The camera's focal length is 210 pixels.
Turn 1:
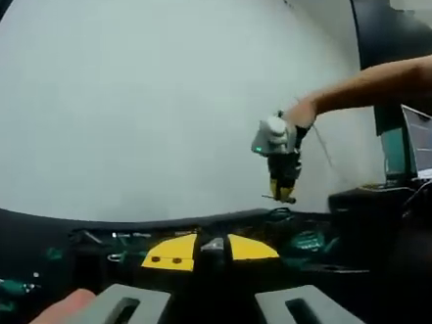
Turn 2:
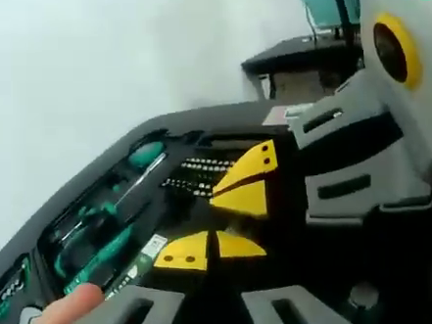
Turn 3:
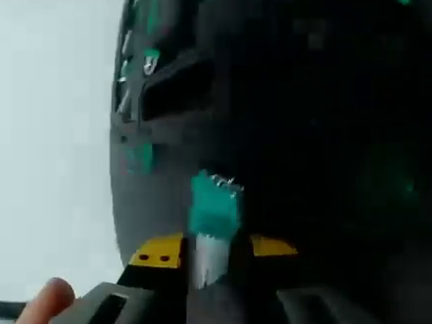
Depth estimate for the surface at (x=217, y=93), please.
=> Roughly 10.4 centimetres from the viewpoint.
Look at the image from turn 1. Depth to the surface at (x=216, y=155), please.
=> About 79.2 centimetres from the camera.
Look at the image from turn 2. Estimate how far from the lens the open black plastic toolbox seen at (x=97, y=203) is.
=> Estimated at 23.6 centimetres.
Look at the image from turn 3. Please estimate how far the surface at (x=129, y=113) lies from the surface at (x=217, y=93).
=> It's about 16.8 centimetres.
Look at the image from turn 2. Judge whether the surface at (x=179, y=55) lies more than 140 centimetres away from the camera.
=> nope
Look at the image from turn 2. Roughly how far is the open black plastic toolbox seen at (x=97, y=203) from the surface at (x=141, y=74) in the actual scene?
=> About 49.7 centimetres, straight-line.
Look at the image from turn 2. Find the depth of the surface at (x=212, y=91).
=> Estimated at 88.7 centimetres.
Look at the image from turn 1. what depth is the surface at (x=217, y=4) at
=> It's roughly 84.8 centimetres from the lens.
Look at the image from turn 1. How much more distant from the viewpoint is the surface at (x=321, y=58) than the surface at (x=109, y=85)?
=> Close to 84.3 centimetres.
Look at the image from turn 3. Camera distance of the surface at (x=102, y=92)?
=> The camera is 47.2 centimetres from the surface at (x=102, y=92).
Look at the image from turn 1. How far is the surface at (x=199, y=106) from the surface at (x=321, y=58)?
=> Approximately 132.3 centimetres.
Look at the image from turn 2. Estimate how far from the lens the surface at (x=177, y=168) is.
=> That's 24.0 centimetres.
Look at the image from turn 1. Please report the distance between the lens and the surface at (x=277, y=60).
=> Around 107.1 centimetres.
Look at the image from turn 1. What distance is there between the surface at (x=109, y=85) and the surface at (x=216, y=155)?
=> Just about 46.4 centimetres.
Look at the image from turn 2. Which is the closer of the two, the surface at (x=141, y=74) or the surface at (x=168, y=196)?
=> Should be the surface at (x=168, y=196).
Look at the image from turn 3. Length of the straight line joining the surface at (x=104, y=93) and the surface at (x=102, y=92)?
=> About 0.6 centimetres apart.
